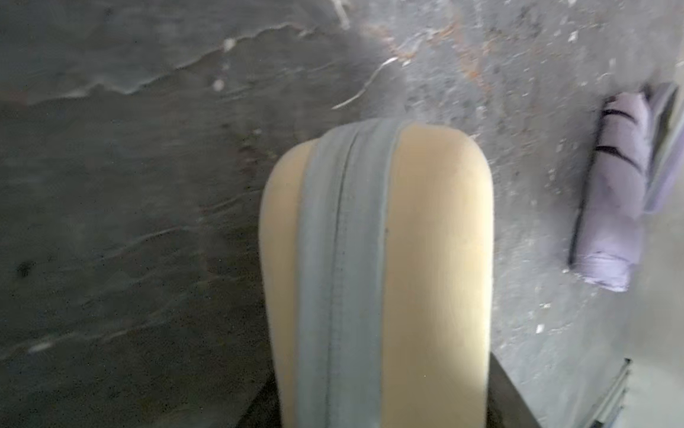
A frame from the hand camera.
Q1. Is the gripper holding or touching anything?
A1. It seems to be holding a cream, rounded object with a grey band, with dark parts showing on either side of it at the bottom edge.

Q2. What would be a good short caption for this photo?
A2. A cream object with a grey band above a worn, dark grey surface.

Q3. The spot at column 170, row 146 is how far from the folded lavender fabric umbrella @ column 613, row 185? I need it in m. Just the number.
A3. 0.344

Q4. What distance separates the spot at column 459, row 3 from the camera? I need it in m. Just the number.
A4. 0.155

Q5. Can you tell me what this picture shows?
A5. A cream, rounded object with a grey zipper-like band along it is seen close up over a dark, streaked grey surface, with a rolled or folded lavender item off to the right.

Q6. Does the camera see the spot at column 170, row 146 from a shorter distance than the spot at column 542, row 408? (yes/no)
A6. yes

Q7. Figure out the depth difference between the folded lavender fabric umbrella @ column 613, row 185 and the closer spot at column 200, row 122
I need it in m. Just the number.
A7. 0.212

